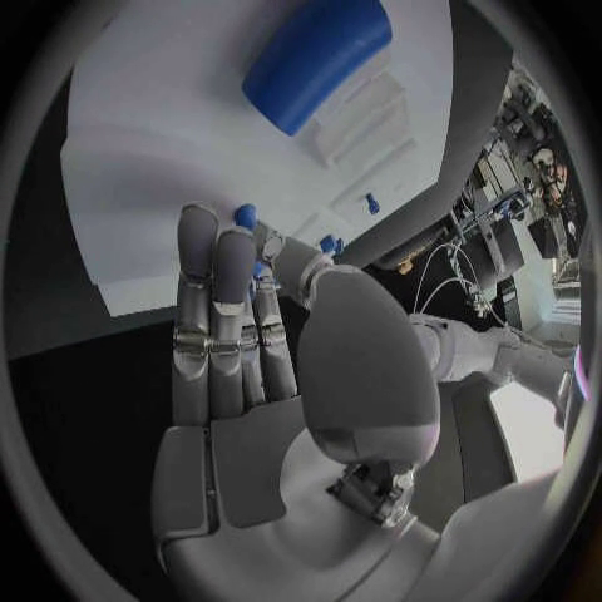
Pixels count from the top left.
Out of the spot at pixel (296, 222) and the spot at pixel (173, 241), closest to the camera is the spot at pixel (173, 241).
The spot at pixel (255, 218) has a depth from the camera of 118 mm.
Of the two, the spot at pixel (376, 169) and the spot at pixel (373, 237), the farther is the spot at pixel (373, 237).
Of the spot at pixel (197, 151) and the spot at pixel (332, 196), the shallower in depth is the spot at pixel (197, 151).
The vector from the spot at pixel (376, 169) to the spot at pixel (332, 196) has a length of 53 mm.
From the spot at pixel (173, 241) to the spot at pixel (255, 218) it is 80 mm.
